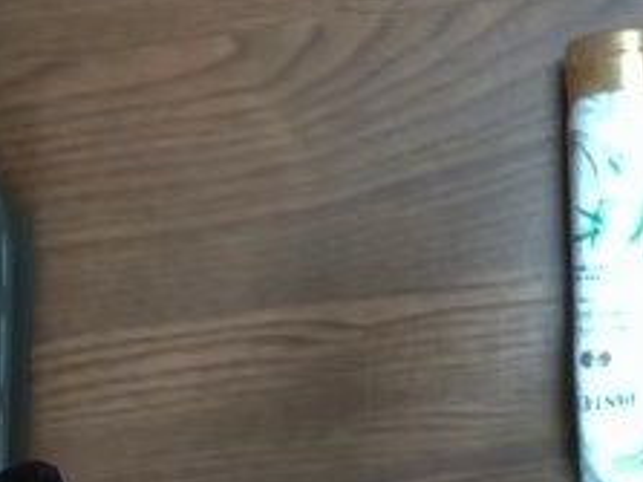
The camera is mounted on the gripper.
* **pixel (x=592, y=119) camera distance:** 35.7 centimetres.
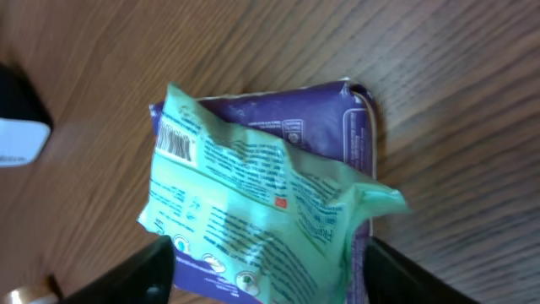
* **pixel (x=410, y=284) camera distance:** 6.4 centimetres.
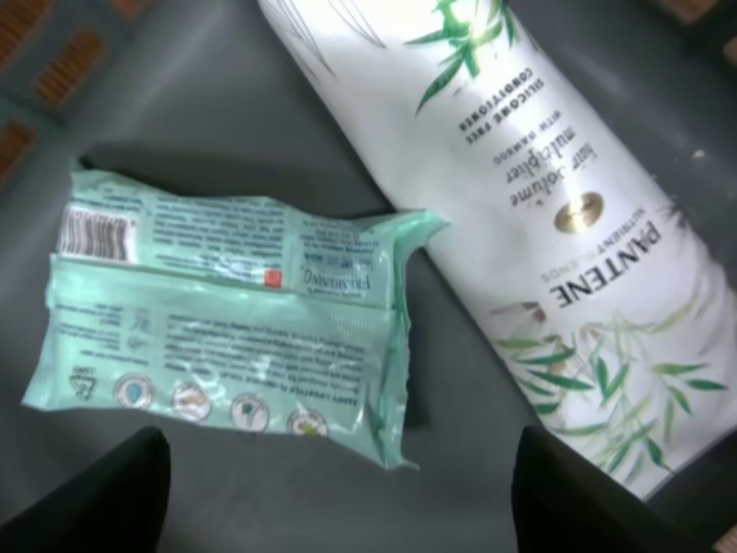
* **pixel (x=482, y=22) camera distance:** 11.8 centimetres.
